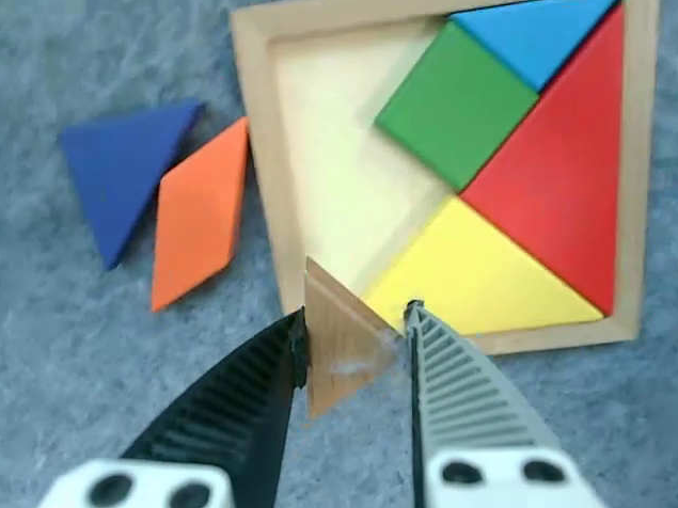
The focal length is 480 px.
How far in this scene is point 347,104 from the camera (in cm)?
15.0

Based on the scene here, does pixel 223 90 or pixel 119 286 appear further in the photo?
pixel 119 286

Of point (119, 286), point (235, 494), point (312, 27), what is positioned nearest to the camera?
point (235, 494)

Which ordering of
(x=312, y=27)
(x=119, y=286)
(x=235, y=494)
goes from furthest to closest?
(x=119, y=286) → (x=312, y=27) → (x=235, y=494)

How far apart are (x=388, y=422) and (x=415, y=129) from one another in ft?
0.363

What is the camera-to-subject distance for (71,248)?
0.561ft

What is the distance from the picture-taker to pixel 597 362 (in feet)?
0.575

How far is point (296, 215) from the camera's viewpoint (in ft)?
0.523

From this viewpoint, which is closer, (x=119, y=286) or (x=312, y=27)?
(x=312, y=27)

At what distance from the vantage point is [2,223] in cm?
16.9

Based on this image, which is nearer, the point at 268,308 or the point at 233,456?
the point at 233,456

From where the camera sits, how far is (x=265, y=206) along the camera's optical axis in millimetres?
155

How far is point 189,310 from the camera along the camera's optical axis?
0.578 feet

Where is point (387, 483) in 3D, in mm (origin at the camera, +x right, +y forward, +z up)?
(19, 195, -93)

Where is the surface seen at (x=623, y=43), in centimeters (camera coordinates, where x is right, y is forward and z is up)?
(8.0, 13.6, 5.9)

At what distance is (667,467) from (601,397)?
1.75 inches

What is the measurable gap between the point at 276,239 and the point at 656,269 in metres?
0.129

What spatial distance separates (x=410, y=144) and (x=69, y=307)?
0.444 ft

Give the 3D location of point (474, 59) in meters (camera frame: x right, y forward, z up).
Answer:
(0.039, 0.138, 0.056)

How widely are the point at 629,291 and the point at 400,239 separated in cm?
7.6

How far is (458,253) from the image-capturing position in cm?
15.5

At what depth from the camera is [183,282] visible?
0.164 metres

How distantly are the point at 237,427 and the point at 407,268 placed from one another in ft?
0.275
